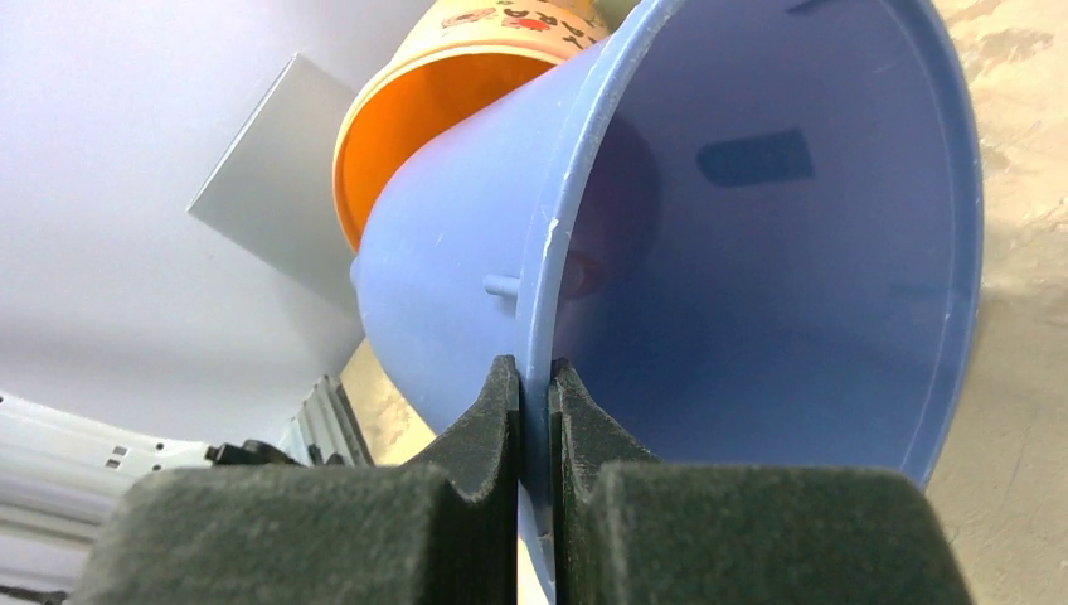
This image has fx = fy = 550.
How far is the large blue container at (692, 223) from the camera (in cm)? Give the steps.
Real size ~ 23.5 cm
Edges: (358, 290), (980, 219)
Size in pixels = sqrt((980 - 358)**2 + (290 - 219)**2) = 626 px
Depth = focal length * real size / size in pixels = 550 * 23.5 / 626 = 20.6 cm
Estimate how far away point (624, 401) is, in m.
0.218
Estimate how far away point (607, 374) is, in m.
0.223
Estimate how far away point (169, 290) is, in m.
0.681
